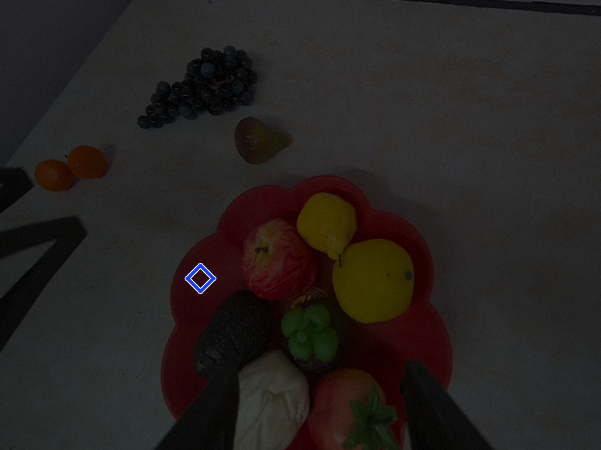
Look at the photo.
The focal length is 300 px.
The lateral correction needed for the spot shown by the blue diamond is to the left.
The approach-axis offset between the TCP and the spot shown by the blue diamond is 18 cm.
